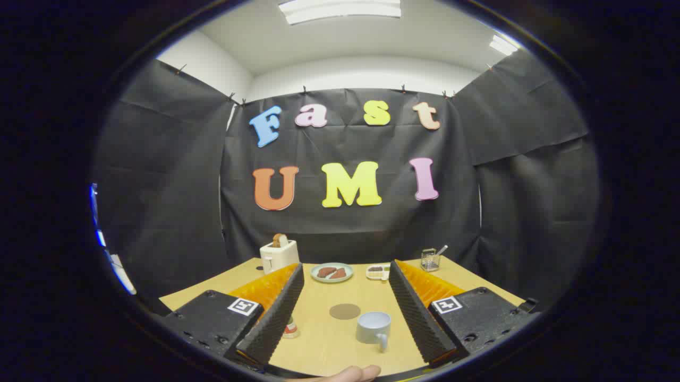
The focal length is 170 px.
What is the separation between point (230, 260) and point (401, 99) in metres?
1.85

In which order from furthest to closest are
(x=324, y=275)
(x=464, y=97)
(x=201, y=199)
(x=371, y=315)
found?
1. (x=464, y=97)
2. (x=201, y=199)
3. (x=324, y=275)
4. (x=371, y=315)

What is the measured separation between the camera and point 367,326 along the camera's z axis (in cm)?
25.2

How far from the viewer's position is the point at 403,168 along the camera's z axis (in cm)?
103.0

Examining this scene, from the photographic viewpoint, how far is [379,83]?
116.5cm

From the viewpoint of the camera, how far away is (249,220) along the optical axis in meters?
0.97

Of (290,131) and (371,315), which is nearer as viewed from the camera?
(371,315)

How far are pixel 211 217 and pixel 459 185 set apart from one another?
165.4cm

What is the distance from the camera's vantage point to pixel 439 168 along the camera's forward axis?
1.02m

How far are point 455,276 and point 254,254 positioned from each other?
3.721 ft

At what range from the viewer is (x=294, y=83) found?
3.914 feet

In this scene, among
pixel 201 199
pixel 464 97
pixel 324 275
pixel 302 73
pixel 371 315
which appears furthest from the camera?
pixel 302 73

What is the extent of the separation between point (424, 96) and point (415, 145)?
612mm

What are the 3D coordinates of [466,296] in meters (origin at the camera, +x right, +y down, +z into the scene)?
(0.067, 0.063, 0.063)

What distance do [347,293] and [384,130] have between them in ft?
3.60

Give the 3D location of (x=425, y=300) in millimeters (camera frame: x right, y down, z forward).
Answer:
(49, 72, 80)

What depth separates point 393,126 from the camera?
3.540 ft

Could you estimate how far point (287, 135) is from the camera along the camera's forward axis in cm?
107.9

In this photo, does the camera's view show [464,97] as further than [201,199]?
Yes

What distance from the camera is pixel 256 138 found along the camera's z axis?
3.539 ft

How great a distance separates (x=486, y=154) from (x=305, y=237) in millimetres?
1346

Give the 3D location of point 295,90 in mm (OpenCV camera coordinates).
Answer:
(-429, -1053, 1171)

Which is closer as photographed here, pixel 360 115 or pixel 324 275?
pixel 324 275
